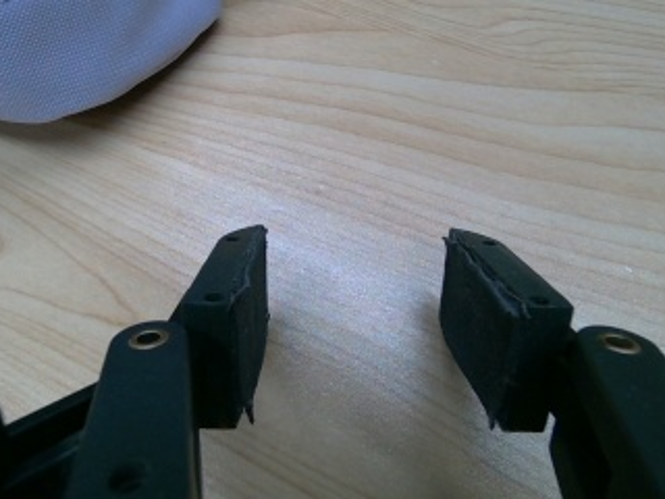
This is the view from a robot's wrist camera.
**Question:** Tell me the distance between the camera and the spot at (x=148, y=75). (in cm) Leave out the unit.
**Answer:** 14.6

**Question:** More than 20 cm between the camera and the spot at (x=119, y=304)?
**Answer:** No

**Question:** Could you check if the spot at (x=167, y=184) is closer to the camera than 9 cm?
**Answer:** No

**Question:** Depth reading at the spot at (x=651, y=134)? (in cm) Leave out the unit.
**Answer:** 14.0

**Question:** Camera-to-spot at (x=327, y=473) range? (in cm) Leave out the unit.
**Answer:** 9.3

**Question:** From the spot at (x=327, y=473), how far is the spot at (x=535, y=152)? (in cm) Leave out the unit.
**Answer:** 10.7

